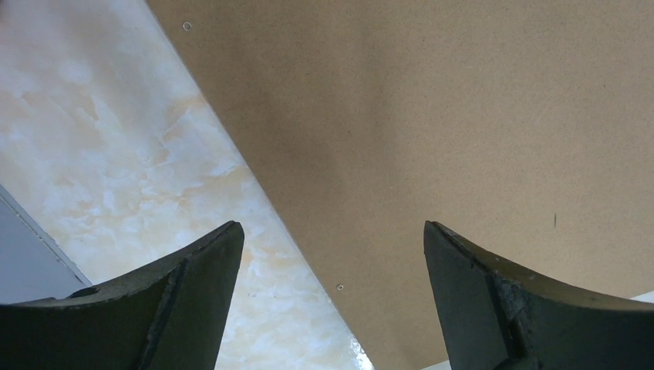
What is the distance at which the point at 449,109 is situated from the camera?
199 mm

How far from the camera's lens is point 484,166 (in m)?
0.215

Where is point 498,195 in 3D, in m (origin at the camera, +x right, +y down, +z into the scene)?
(0.112, 0.007, 0.224)

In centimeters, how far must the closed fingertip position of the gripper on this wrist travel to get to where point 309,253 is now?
9.6

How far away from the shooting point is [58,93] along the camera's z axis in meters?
0.188

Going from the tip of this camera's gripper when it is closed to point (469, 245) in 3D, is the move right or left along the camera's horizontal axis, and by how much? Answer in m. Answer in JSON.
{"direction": "right", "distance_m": 0.047}

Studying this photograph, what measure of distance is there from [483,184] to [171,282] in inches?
7.77

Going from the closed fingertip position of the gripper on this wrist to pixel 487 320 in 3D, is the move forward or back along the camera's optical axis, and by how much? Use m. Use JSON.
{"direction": "back", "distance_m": 0.060}

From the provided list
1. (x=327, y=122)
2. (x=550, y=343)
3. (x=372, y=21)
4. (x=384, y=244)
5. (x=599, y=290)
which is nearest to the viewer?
(x=550, y=343)

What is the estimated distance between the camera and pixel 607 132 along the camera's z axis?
0.681 feet

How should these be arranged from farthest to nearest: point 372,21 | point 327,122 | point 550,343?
point 327,122
point 372,21
point 550,343

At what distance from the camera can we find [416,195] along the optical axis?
0.728ft

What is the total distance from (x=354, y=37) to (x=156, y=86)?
0.115m

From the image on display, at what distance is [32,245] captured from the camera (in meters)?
0.230

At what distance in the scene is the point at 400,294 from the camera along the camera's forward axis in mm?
258

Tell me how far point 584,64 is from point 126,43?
0.257m

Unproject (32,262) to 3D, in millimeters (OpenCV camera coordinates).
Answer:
(-215, 55, 236)

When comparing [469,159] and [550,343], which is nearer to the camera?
[550,343]

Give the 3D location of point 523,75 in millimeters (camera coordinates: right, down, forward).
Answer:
(111, -63, 192)

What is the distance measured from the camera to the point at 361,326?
0.889 ft

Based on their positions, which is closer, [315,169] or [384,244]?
[315,169]

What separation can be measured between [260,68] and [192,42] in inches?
1.49

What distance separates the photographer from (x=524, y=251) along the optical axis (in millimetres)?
245

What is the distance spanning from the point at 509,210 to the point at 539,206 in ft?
0.069

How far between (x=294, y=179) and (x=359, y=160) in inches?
1.71

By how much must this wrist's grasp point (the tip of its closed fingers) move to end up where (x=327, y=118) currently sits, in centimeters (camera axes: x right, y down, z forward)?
(-0.3, -5.9, 4.9)

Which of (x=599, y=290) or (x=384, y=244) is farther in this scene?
(x=599, y=290)
